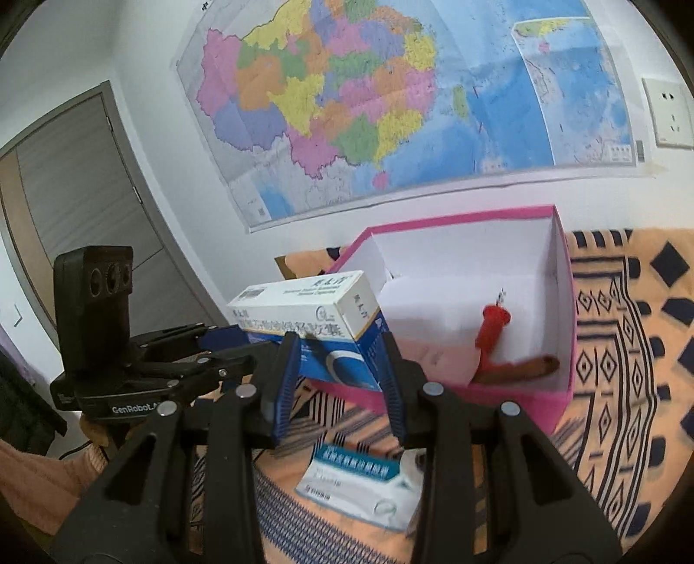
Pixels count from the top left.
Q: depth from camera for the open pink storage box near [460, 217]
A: 0.320 m
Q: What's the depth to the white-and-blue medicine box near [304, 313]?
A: 0.135 m
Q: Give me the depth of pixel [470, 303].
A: 0.326 m
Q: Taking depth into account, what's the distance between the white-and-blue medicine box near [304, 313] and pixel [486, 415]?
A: 0.097 m
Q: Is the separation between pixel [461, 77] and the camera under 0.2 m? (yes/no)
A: No
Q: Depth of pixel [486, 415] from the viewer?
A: 0.063 m
